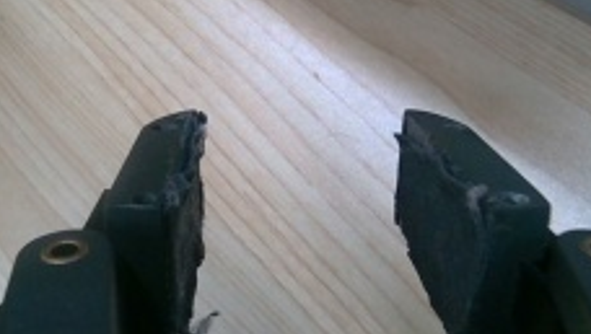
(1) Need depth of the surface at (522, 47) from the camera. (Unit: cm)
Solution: Roughly 15.0 cm.
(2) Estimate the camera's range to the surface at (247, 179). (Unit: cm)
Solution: The surface at (247, 179) sits about 15.8 cm away.
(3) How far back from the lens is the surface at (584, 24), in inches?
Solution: It's roughly 5.8 in from the lens.
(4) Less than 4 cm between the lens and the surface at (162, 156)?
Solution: No.
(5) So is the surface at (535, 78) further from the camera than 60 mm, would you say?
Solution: Yes.
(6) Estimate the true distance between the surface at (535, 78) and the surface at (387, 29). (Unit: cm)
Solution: Looks like 4.1 cm.
